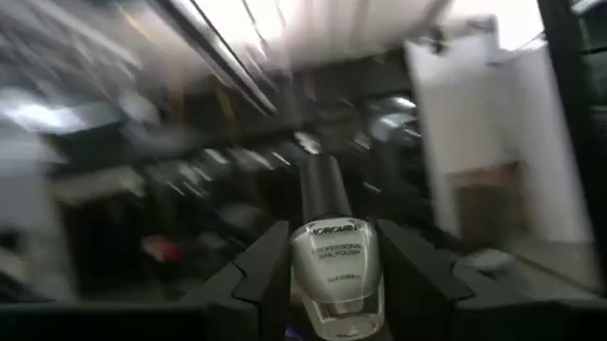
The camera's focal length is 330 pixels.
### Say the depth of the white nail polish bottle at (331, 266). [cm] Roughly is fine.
9

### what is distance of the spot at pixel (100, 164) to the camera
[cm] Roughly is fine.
427

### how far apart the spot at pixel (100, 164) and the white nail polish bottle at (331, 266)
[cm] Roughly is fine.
494

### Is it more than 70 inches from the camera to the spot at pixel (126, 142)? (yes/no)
Yes

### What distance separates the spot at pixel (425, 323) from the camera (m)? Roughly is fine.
0.07

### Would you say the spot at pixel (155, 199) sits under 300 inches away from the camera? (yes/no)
Yes

